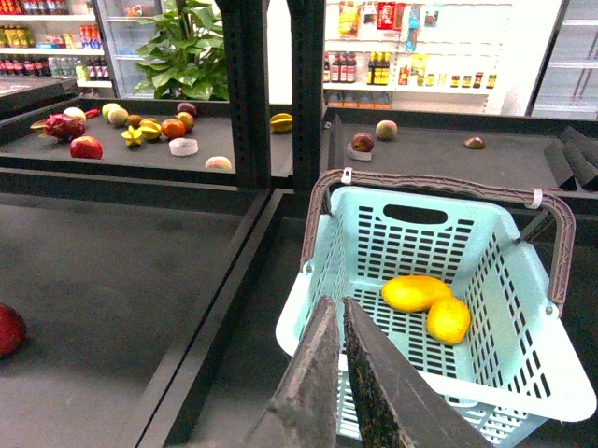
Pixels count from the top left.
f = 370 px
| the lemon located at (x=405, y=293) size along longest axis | 11.5cm |
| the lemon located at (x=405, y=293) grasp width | 6.4cm |
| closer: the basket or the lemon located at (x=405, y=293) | the basket |
